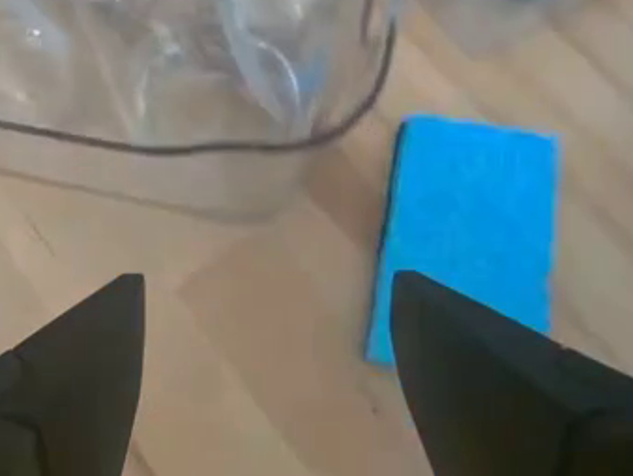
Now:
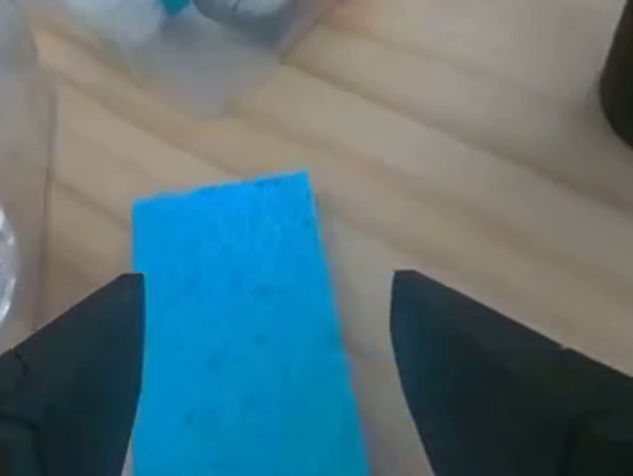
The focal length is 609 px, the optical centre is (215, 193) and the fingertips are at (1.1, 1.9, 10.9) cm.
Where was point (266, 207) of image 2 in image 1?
[517, 157]
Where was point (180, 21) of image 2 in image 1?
out of view
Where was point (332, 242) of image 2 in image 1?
[560, 206]
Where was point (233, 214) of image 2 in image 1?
[488, 155]
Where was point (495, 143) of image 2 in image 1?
out of view
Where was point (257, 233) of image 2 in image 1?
[504, 179]
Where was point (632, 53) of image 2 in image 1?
out of view
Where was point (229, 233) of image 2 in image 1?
[483, 169]
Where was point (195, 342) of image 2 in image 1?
[436, 249]
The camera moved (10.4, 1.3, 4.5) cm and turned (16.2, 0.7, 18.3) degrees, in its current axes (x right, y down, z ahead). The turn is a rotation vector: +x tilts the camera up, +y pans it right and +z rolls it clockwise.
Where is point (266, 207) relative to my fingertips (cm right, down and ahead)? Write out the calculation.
Same point in image 1: (517, 157)
Lens distortion: small
With the camera's turn undone = (517, 157) rotated by (-16.2, -0.7, -18.3) degrees = (509, 235)
Disparity in x = 509 - 266 = 243 px
Pixels from centre = 509 - 215 = 294 px
Depth = (focal length * move right - pixels from centre * move ahead) / disparity = (609 * 10.4 - 294 * 4.5) / 243 = (6333.6 - 1323) / 243 = 5010.6 / 243 = 20.6 cm
Right of the camera = (x - centre x) * depth / focal length = (266 - 215) * 20.6 / 609 = 1.7 cm
Down from the camera = (y - centre y) * depth / focal length = (207 - 193) * 20.6 / 609 = 0.5 cm
From the fingertips = (right, down, depth) - fingertips = (1.7, 0.5, 20.6) - (1.1, 1.9, 10.9) = (0.6, -1.4, 9.7) cm
Between the fingers? no
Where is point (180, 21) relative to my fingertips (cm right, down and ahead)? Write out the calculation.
Same point in image 1: out of view, so can't triangulate
Depth: about 25.3 cm
Right of the camera = (x - centre x) * depth / focal length = (180 - 215) * 25.3 / 609 = -1.5 cm
Down from the camera = (y - centre y) * depth / focal length = (21 - 193) * 25.3 / 609 = -7.1 cm
From the fingertips = (right, down, depth) - fingertips = (-1.5, -7.1, 25.3) - (1.1, 1.9, 10.9) = (-2.6, -9.0, 14.4) cm
Between the fingers? no
